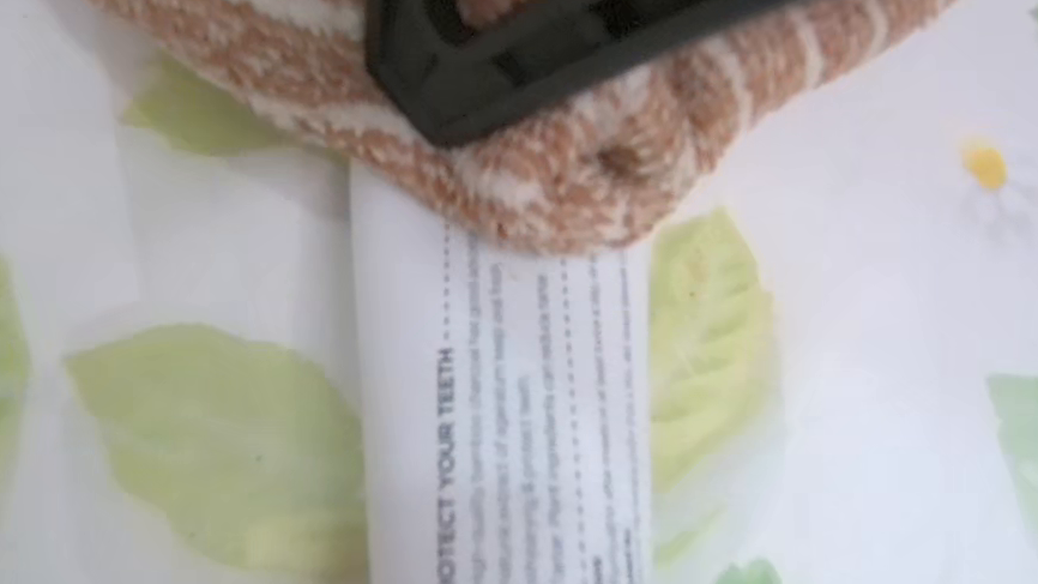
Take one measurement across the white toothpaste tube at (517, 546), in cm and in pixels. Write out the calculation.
Physical span ≈ 3.2 cm
Opposite edges: (370, 554), (647, 540)
Span in the image = √((647 - 370)² + (554 - 540)²) = 277 px
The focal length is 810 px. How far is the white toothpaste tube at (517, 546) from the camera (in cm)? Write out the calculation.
Distance from the camera = focal length × physical span / span in the image = 810 × 3.2 / 277 = 9.4 cm
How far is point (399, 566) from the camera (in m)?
0.090
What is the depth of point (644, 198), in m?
0.098
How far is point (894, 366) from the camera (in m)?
0.120
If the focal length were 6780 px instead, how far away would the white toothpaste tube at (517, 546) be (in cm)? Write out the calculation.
Distance from the camera = focal length × physical span / span in the image = 6780 × 3.2 / 277 = 78.3 cm
